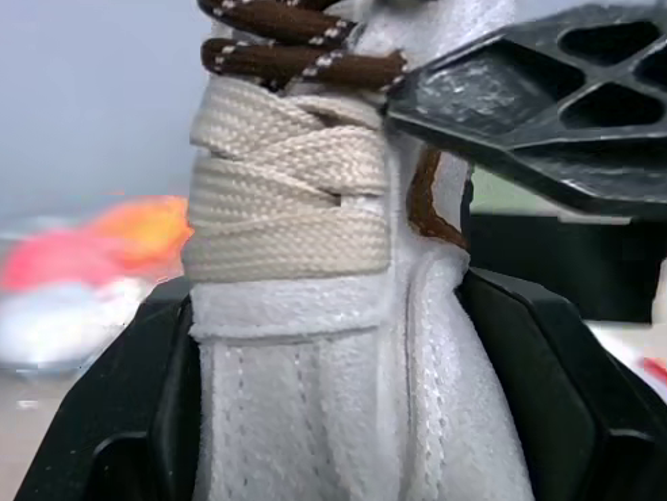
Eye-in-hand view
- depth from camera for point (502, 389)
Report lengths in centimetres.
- 7.5 centimetres
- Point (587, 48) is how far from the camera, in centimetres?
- 7.5 centimetres
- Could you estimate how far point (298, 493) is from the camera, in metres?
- 0.062 metres
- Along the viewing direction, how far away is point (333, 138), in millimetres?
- 69 millimetres
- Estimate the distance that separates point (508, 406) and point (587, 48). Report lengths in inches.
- 2.0 inches
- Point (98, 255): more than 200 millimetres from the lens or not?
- yes
